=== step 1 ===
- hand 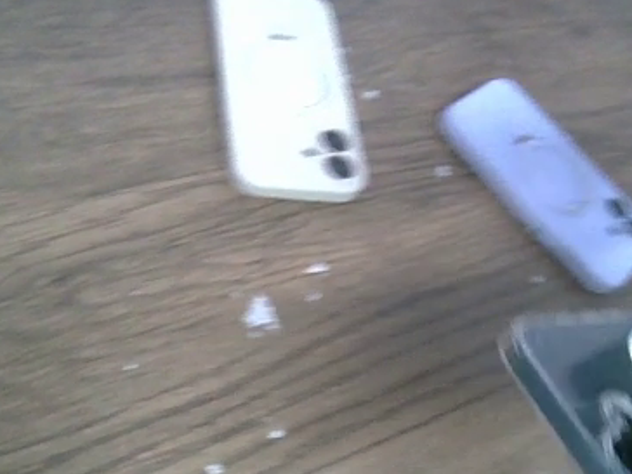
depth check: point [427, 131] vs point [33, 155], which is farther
It's point [427, 131].

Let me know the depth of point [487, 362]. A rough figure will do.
Roughly 36 cm.

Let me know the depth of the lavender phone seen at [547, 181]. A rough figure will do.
Close to 43 cm.

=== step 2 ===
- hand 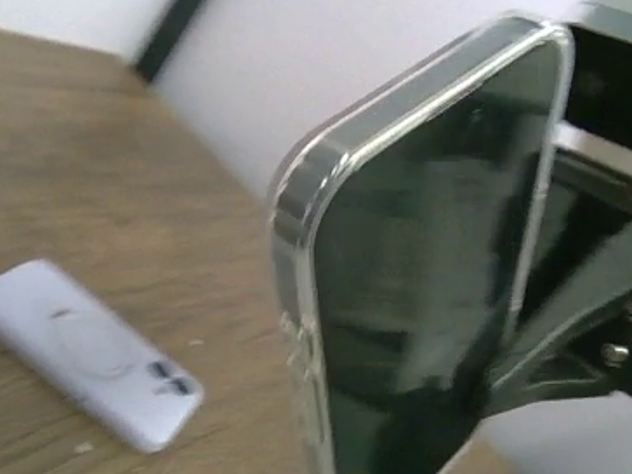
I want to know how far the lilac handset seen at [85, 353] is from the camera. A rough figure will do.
Its depth is about 42 cm.

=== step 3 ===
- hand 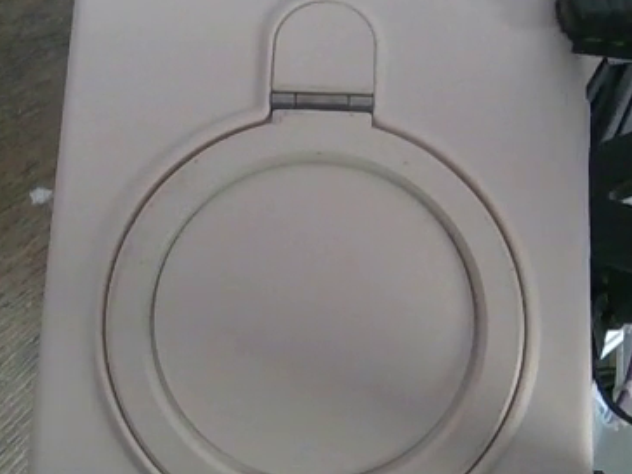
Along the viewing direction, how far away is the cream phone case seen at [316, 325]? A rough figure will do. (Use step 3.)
Maybe 9 cm.

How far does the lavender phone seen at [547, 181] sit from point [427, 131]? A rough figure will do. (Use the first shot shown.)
Best guess: 8 cm.

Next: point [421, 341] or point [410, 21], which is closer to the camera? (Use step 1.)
Point [421, 341] is the nearer one.

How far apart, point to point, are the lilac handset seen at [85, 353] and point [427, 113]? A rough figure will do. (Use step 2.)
Somewhere around 36 cm.

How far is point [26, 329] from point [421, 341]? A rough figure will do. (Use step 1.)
approx 19 cm

